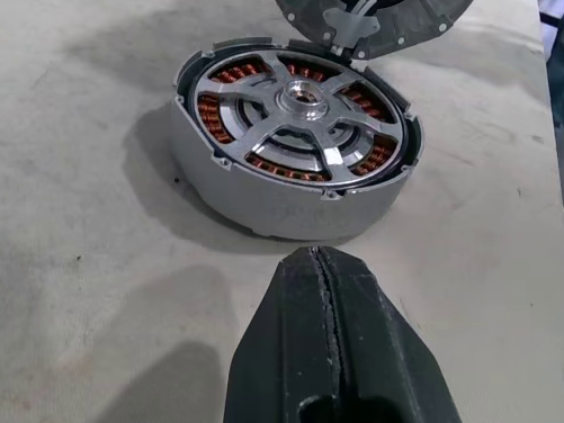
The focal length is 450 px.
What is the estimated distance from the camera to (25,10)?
0.721 feet

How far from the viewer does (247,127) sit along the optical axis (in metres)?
0.15

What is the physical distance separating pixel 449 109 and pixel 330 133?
105mm

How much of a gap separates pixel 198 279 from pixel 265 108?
0.07m

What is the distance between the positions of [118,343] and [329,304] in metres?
0.07

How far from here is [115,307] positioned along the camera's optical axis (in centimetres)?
12.7

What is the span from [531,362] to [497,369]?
15mm

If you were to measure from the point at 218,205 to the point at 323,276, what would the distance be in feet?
0.26

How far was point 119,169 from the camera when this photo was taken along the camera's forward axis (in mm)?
165

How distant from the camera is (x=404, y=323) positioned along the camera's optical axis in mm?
74

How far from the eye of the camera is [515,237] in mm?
184

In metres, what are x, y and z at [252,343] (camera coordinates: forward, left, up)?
(0.071, 0.005, -0.021)

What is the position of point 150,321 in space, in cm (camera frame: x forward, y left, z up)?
(12.6, 3.8, -3.1)

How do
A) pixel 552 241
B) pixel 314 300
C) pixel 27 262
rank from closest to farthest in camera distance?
pixel 314 300 < pixel 27 262 < pixel 552 241

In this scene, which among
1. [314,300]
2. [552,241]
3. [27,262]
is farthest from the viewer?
[552,241]

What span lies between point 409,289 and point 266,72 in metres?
0.10

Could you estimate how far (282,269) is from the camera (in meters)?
0.08

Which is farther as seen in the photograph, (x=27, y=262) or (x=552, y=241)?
(x=552, y=241)

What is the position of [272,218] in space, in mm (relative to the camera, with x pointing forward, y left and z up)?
(143, 3, -2)

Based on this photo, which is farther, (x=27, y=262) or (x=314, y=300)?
(x=27, y=262)

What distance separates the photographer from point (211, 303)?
0.13m

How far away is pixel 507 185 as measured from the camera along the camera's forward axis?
20.7 cm

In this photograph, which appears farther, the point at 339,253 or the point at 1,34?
the point at 1,34
